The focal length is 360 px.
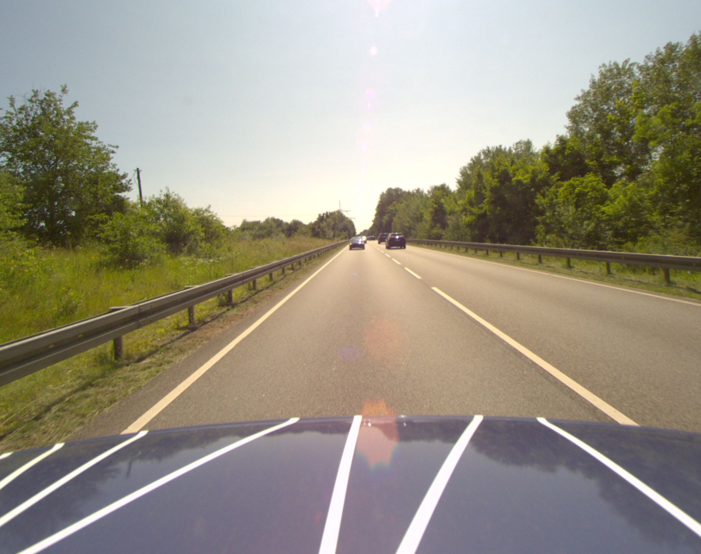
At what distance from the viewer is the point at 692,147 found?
16.7 m

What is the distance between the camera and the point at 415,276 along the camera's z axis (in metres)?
13.2

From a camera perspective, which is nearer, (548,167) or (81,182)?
(81,182)

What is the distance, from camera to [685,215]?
50.7 ft

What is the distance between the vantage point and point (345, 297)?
9631mm

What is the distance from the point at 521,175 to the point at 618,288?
18.0 metres

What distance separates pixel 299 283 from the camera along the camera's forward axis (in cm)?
1273

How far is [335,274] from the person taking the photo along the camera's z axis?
1536cm

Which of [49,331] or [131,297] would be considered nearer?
[49,331]

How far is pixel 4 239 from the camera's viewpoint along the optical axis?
1160 cm

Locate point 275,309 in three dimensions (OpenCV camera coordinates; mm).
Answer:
(-1750, 725, 8563)

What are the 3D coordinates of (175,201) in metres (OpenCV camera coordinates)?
(-7.72, -3.39, 15.67)

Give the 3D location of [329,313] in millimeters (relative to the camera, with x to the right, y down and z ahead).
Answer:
(-434, 755, 7780)

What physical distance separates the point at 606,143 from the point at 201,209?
86.8ft

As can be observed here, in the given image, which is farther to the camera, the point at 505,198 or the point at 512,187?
the point at 505,198

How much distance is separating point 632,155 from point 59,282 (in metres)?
28.7

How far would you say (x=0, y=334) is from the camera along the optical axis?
6.13 m

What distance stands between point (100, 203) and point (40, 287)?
13044 millimetres

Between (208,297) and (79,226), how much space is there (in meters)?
14.6

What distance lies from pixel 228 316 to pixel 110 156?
710 inches

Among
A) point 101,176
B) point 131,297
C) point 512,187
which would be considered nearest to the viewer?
point 131,297

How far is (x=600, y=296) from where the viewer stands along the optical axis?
8.25 m

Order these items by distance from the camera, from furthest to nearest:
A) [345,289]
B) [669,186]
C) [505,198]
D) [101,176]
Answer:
[505,198], [101,176], [669,186], [345,289]
